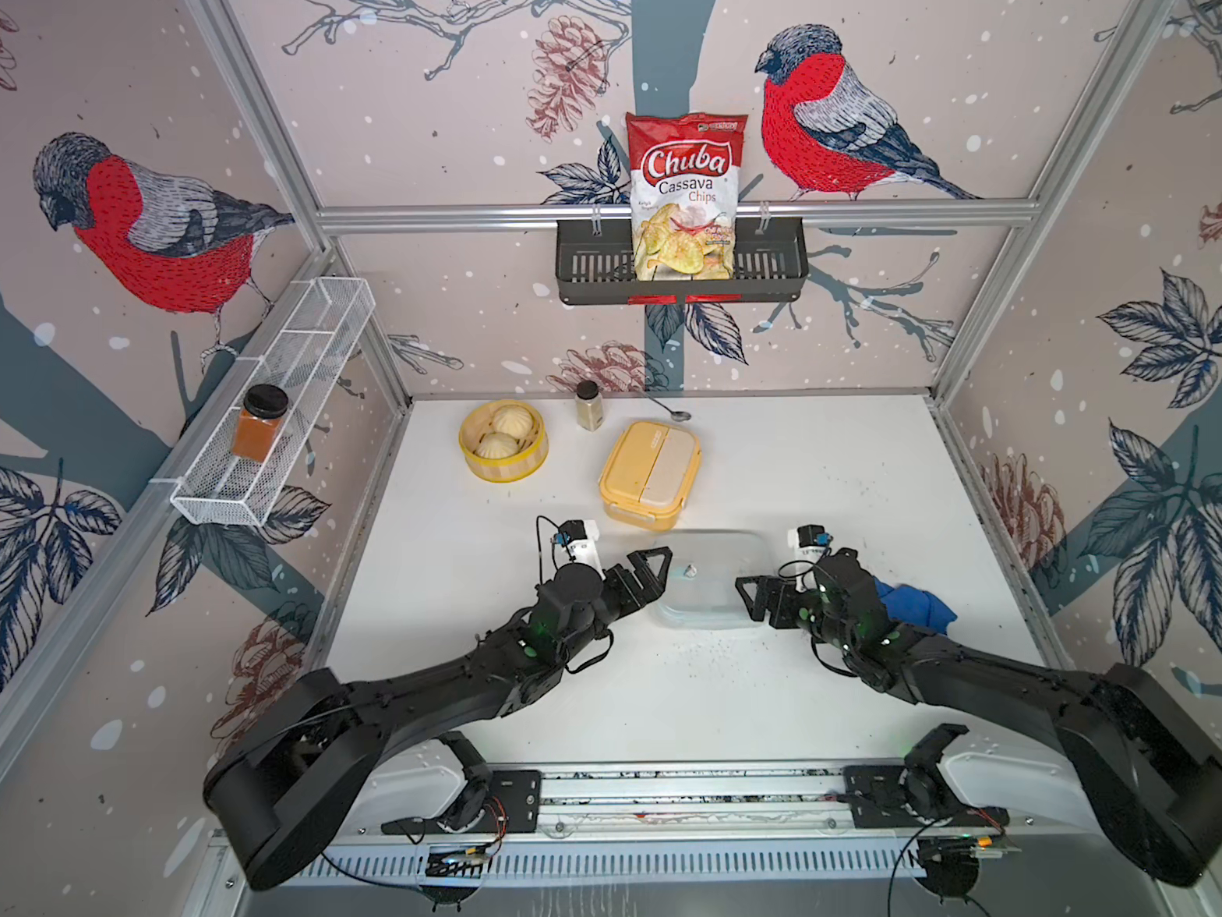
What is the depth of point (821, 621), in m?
0.738
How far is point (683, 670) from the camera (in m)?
0.870
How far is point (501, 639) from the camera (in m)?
0.650
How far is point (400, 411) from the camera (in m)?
1.280
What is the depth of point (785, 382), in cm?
127.8
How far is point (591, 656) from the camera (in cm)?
70.5
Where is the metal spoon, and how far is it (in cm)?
(679, 415), 118.2 cm
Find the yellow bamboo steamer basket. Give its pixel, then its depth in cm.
(500, 440), 108.0 cm
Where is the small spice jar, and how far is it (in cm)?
(588, 400), 111.0 cm
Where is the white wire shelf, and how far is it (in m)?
(273, 396), 0.680 m
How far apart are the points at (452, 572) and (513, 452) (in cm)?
24.2
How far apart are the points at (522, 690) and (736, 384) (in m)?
0.843
